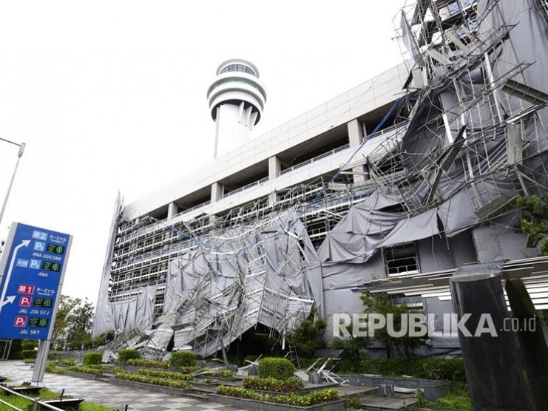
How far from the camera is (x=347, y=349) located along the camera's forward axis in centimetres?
1371

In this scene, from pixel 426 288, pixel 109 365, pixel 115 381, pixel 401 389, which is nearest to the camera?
pixel 426 288

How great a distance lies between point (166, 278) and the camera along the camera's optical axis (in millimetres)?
29700

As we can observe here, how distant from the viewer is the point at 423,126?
52.3 feet

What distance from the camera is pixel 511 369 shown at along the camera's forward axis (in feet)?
11.9

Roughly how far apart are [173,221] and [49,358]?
47.2 feet

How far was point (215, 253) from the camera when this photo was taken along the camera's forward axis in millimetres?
21185

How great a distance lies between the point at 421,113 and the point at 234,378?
14.2m

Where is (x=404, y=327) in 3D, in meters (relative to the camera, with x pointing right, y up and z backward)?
(4.69, -4.38, -12.20)

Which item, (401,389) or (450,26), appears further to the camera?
(450,26)

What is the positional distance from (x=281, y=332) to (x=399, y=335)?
5.25 meters

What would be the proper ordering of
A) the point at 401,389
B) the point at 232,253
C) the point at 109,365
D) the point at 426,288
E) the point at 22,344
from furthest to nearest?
the point at 22,344
the point at 232,253
the point at 109,365
the point at 401,389
the point at 426,288

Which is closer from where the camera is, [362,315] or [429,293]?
[429,293]

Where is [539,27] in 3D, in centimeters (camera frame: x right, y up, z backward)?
(1007, 675, -1287)

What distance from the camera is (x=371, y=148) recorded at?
20.4 meters

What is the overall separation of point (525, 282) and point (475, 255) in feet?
33.1

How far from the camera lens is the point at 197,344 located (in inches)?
658

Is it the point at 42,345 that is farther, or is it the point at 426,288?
the point at 42,345

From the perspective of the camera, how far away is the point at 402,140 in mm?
16717

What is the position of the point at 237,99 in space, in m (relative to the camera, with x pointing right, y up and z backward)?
(-5.69, 16.70, -53.76)

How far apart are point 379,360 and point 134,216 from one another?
33656 mm

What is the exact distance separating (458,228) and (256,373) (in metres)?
9.29

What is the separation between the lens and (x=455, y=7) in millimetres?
18749
